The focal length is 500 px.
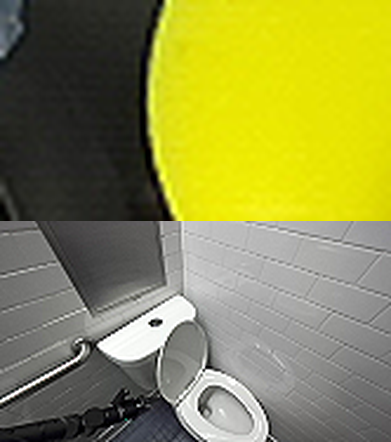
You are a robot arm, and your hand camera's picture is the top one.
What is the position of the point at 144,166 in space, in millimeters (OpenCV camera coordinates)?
(-37, 43, 387)

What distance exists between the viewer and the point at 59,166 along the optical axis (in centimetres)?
47.7

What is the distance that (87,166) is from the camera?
45.4 cm

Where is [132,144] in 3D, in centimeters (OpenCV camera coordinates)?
(-4.5, 2.6, 38.6)

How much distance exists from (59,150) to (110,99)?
0.367 ft

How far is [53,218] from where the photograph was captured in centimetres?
49.4

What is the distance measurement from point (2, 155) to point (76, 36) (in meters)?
0.199

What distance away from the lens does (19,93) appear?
503 mm

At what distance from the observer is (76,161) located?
0.462 m

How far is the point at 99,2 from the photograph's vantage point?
0.375 m

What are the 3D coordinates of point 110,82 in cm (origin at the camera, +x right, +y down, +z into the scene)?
(-6.1, -2.1, 38.4)

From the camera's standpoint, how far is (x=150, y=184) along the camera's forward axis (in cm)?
38.7

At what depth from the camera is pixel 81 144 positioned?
45.3 centimetres

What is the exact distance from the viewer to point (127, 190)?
0.397 metres
